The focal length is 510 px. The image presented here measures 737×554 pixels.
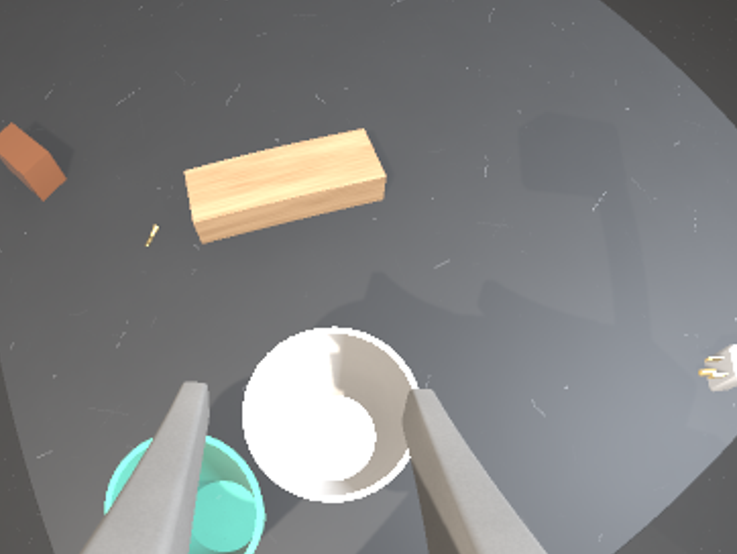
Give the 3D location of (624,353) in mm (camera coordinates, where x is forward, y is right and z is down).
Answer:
(343, 190, 52)

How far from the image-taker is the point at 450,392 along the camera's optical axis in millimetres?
322

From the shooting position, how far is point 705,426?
32.1cm

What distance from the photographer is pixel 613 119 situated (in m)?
0.456

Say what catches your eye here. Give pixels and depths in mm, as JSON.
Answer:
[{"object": "cup", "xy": [328, 414], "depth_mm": 306}, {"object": "plug", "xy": [727, 367], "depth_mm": 313}, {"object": "block", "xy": [284, 184], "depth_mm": 354}]

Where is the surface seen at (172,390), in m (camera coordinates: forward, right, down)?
(0.308, -0.127, 0.073)

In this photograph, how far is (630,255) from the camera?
0.382m

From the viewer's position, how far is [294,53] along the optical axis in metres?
0.466

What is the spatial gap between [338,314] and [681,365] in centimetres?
26.6

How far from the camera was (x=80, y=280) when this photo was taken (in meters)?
0.340

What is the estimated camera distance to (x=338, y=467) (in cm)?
29.1

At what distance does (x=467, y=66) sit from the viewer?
47.1 cm
